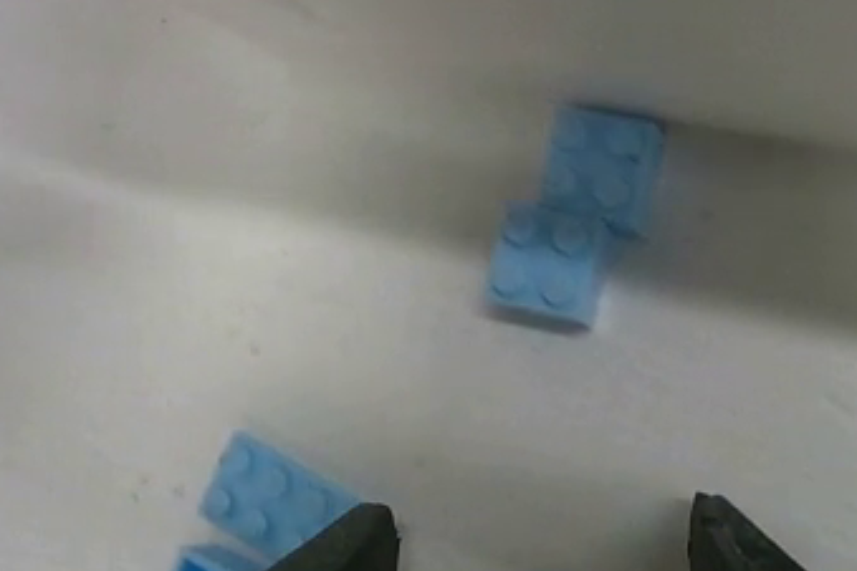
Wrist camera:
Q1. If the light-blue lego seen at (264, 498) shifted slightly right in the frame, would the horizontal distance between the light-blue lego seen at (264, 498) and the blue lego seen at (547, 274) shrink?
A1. yes

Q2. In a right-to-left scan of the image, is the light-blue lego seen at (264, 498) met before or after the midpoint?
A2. after

